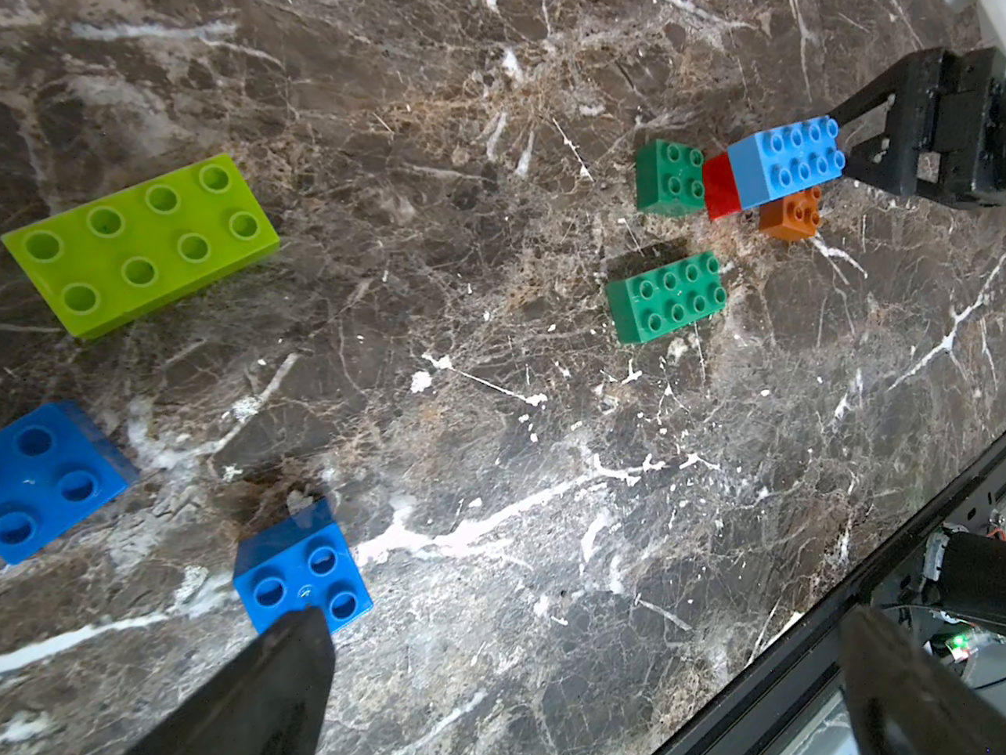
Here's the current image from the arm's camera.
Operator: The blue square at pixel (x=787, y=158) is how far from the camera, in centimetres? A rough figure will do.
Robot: around 27 cm
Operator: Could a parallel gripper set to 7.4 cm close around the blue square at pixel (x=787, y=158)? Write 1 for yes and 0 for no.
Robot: 1
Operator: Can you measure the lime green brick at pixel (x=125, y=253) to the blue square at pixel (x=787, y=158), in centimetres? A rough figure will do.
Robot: around 28 cm
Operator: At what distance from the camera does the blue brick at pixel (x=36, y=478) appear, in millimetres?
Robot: around 151 mm
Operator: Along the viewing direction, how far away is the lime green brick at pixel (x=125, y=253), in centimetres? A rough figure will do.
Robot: around 16 cm
